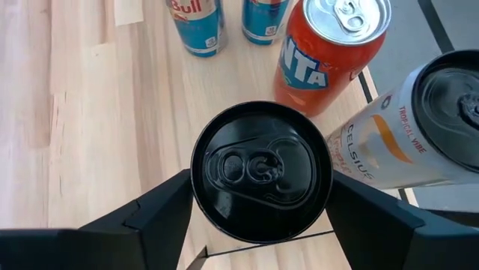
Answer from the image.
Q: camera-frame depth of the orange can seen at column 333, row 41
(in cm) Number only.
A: 14.6
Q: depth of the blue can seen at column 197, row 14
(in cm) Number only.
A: 21.6
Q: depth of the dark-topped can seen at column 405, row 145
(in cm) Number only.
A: 10.8
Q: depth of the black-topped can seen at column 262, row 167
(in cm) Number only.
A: 9.7
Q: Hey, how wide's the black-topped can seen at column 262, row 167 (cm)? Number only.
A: 5.5
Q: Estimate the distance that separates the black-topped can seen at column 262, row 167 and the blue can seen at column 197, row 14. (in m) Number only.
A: 0.176
